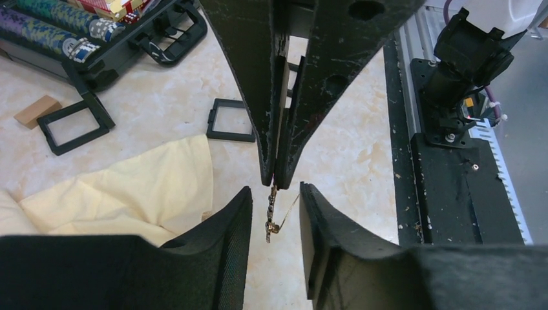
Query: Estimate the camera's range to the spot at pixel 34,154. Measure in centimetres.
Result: 35.9 centimetres
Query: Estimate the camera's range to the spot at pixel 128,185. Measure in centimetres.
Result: 33.7 centimetres
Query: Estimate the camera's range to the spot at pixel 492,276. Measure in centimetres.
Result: 3.1 centimetres
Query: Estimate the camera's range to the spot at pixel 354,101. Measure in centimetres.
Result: 45.7 centimetres
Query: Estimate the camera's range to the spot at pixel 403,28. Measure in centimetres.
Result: 58.8 centimetres
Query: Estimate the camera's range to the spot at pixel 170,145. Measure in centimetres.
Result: 38.0 centimetres
